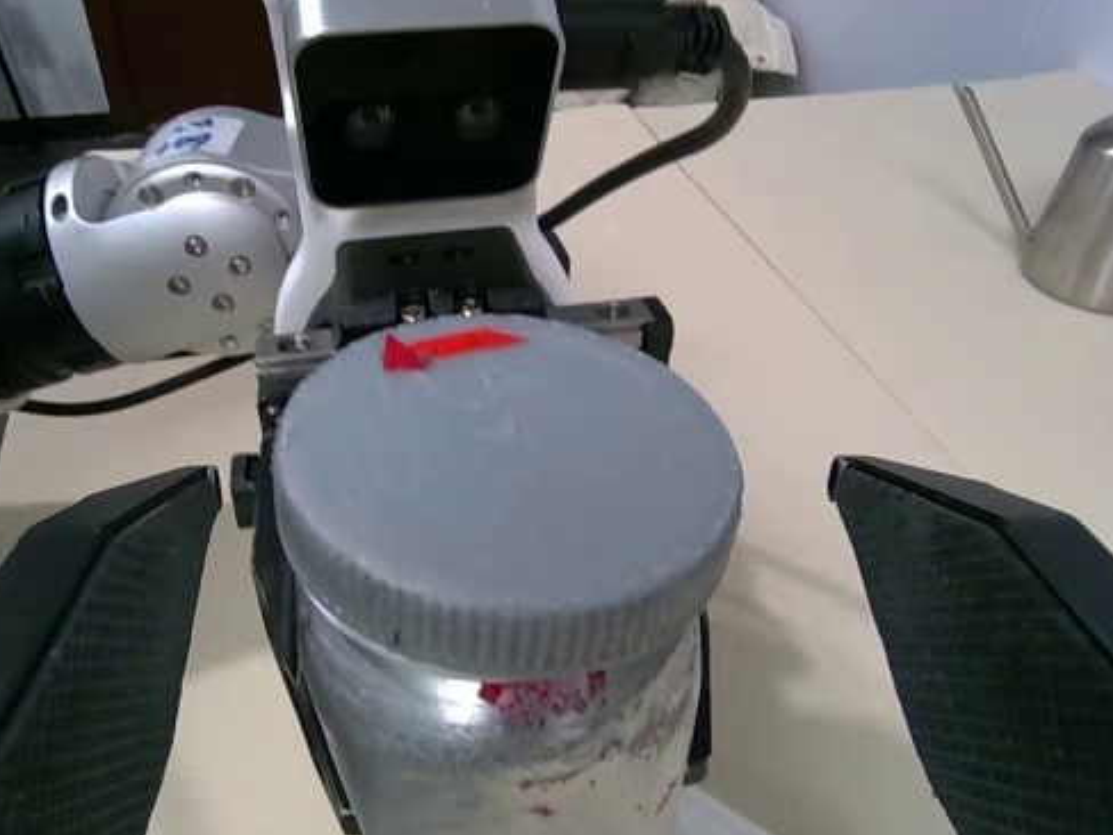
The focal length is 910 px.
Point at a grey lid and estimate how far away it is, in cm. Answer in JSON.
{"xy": [516, 512], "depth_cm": 8.1}
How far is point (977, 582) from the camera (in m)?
0.076
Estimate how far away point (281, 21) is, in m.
0.132
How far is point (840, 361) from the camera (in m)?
0.453
